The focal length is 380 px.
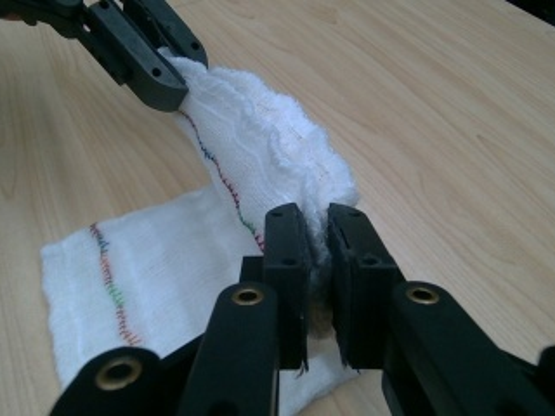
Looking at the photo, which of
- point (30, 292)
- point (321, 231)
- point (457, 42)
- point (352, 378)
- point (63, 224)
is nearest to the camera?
point (321, 231)

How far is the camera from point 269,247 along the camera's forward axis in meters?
0.08

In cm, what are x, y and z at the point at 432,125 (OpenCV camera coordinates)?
(11.3, -6.0, 27.2)

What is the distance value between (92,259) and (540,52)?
395 mm

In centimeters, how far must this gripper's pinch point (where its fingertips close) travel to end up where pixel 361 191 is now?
13.2

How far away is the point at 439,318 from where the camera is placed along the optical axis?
0.197ft

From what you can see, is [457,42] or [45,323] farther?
[457,42]

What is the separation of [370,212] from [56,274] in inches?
7.01

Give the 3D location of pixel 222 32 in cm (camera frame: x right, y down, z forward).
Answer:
(-4.9, -15.9, 34.0)

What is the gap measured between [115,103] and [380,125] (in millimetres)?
196

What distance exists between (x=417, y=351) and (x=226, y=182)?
0.08 meters

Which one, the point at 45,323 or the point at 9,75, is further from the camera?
the point at 9,75

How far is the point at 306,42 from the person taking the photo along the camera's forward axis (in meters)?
0.33

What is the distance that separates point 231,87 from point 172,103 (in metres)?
0.03

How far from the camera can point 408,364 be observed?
66 millimetres

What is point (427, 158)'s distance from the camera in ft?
0.83

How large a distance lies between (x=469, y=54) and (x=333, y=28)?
12.2 centimetres

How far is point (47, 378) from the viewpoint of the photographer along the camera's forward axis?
171 millimetres

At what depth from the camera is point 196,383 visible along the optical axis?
49 mm

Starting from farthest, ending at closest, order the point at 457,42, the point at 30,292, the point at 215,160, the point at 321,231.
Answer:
1. the point at 457,42
2. the point at 30,292
3. the point at 215,160
4. the point at 321,231

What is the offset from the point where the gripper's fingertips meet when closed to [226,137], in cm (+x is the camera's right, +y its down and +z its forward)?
(-2.7, -2.9, 1.1)

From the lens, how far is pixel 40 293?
0.19m

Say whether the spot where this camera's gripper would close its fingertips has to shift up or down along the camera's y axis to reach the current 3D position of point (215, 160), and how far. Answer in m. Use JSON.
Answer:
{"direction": "up", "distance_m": 0.022}

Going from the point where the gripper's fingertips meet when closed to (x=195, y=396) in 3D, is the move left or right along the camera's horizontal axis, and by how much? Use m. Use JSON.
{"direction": "left", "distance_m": 0.021}

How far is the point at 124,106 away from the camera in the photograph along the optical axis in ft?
0.92

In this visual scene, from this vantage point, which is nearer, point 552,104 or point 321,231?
point 321,231

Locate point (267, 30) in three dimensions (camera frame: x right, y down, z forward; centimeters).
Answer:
(-0.9, -16.2, 34.2)
